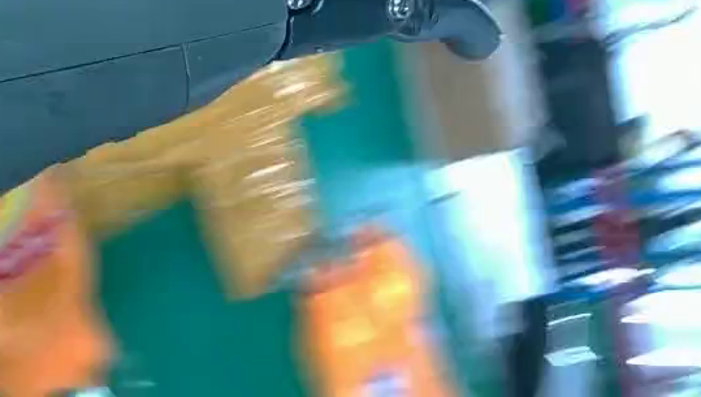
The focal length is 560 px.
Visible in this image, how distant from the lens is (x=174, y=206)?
15.68 inches

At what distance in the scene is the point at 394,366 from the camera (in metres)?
0.527

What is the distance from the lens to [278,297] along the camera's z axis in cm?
46.8

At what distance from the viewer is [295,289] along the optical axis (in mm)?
481

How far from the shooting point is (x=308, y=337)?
484 millimetres

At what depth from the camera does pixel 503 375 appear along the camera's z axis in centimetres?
93.9

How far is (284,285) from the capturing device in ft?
1.538

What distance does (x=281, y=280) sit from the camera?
1.522 feet

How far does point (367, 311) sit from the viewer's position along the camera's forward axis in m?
0.510
